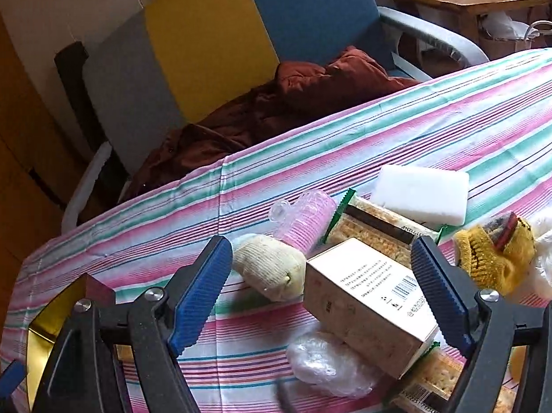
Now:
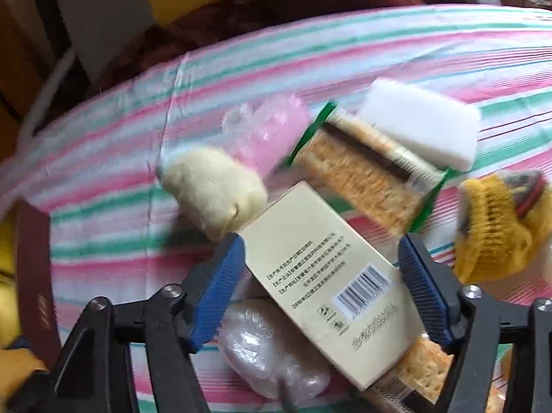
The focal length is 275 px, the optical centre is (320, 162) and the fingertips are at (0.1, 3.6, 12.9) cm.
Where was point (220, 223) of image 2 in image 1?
[278, 287]
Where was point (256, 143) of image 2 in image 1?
[297, 228]
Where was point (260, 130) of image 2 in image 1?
[299, 218]
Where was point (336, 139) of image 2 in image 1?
[356, 219]
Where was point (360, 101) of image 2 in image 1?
[372, 186]
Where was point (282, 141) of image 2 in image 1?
[317, 225]
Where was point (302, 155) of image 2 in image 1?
[333, 234]
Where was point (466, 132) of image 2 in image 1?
[457, 195]
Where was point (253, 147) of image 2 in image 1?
[295, 231]
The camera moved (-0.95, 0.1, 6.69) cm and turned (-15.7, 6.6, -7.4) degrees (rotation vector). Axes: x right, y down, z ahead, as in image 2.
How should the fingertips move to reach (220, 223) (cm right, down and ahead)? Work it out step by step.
Same point in image 1: (278, 287)
Lens distortion: too large to triangulate
Estimated depth ≈ 14.3 cm
Right of the camera ≈ -5.6 cm
Down from the camera ≈ 3.4 cm
From the fingertips = (right, down, depth) - fingertips = (-5.6, 3.4, 14.3) - (0.1, 3.6, 12.9) = (-5.7, -0.2, 1.4) cm
Would the fingertips close on that exact spot? no
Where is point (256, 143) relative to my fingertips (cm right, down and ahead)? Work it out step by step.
Same point in image 1: (297, 228)
Lens distortion: small
With the camera's turn undone = (297, 228) rotated by (15.7, -6.6, 7.4) degrees = (262, 146)
Shift in x = 262 - 256 = 6 px, too small to triangulate
Estimated depth ≈ 18.5 cm
Right of the camera ≈ -4.5 cm
Down from the camera ≈ -1.3 cm
From the fingertips = (right, down, depth) - fingertips = (-4.5, -1.3, 18.5) - (0.1, 3.6, 12.9) = (-4.6, -4.9, 5.6) cm
Would the fingertips close on that exact spot? no
